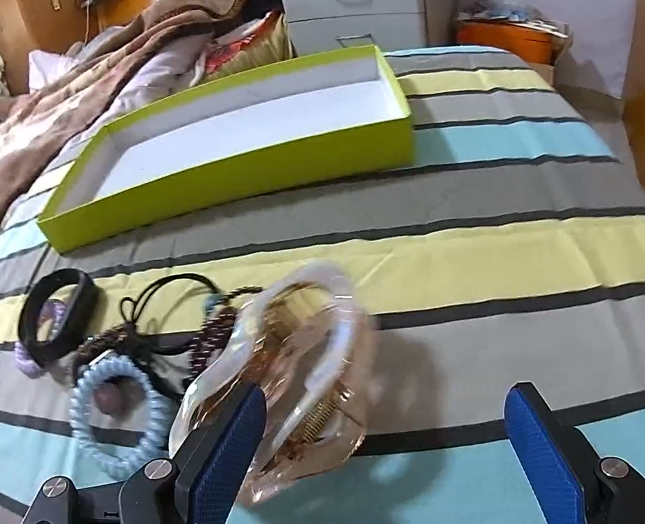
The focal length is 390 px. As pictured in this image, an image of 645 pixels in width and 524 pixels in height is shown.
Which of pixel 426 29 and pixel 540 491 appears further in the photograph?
pixel 426 29

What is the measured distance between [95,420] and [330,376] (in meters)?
0.132

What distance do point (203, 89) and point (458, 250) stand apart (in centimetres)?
27.9

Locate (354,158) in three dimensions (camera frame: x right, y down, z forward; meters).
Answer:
(0.017, -0.060, 0.221)

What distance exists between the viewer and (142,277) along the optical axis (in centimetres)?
21.6

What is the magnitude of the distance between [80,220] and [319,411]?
0.225 metres

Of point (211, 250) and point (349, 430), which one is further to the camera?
point (211, 250)

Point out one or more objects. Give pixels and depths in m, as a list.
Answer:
- box (257, 129): 0.299 m

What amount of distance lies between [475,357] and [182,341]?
5.22 inches

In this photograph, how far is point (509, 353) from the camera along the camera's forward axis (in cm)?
13.6

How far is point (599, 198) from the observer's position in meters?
0.176

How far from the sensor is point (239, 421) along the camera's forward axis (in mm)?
93

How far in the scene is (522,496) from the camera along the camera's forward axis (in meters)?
0.100

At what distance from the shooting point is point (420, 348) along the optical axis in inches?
5.81

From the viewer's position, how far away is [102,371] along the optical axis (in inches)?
6.06

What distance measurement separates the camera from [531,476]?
0.078m

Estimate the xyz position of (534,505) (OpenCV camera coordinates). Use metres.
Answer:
(0.068, 0.081, 0.097)

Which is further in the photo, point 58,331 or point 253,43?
point 253,43
